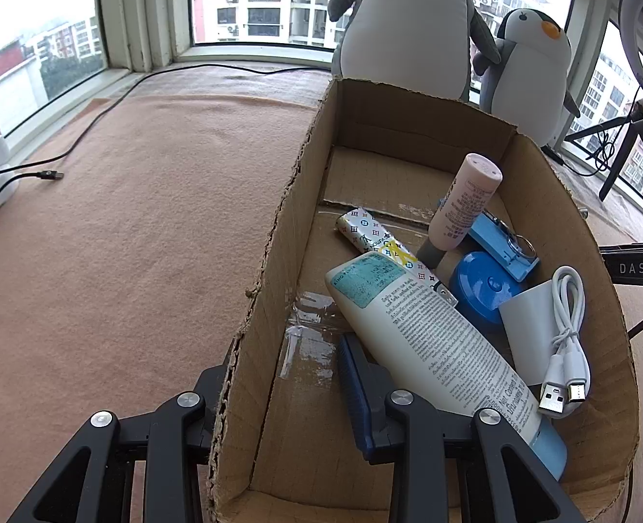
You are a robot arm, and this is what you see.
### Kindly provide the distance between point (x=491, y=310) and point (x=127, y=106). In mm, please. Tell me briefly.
The straight-line distance between point (x=491, y=310) and point (x=127, y=106) is 429 mm.

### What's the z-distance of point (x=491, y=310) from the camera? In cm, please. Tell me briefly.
Seen from the camera, point (x=491, y=310) lies at a depth of 13.8 cm.

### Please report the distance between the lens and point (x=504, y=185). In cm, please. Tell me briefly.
From the lens, point (x=504, y=185) is about 21.9 cm away.

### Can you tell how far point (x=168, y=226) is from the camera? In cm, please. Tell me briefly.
Point (x=168, y=226) has a depth from the camera of 16.8 cm.

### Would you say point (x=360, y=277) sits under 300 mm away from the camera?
Yep

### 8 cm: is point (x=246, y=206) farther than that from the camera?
Yep

